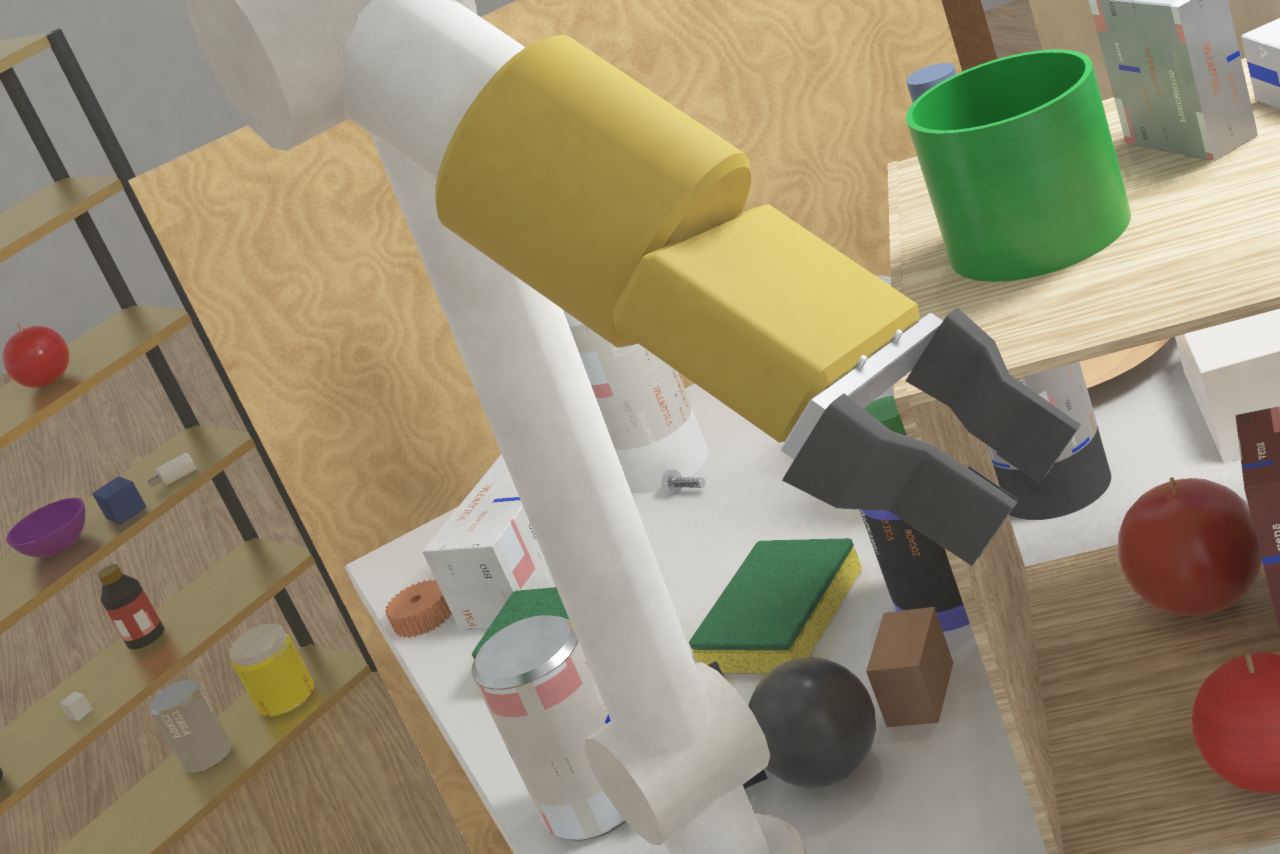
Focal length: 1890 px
Find the distance between the gear @ (418, 609) and the camera. Measure in millimeters.
1387
So how far away from us is the mug @ (1020, 166) in this picture? Measure in millimeters.
848
Where along the depth axis is pixel (781, 673), counting from the camera? Measure in millimeters.
1054
Can you see whether the bolt @ (678, 482) or pixel (1078, 622) is farther from the camera?
bolt @ (678, 482)
Which one's nearer, pixel (962, 777) or pixel (1271, 752)?
pixel (1271, 752)
What is the distance between the camera and the ball @ (814, 721)? Measure in millimeters.
1031
